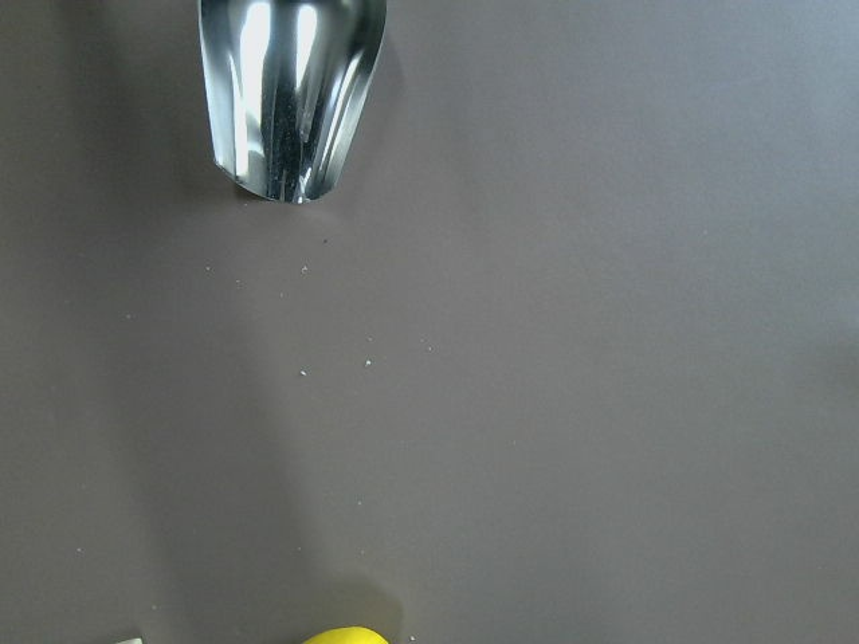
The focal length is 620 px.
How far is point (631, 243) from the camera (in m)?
0.378
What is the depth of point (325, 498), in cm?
37.9
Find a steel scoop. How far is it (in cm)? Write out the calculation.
Position in the image: (289, 94)
Edges: (207, 101), (365, 101)
Size in pixels = 365 - 207 = 158 px
Real size ≈ 8.3 cm
Depth = focal length * real size / size in pixels = 620 * 8.3 / 158 = 32.6 cm
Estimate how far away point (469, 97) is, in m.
0.364
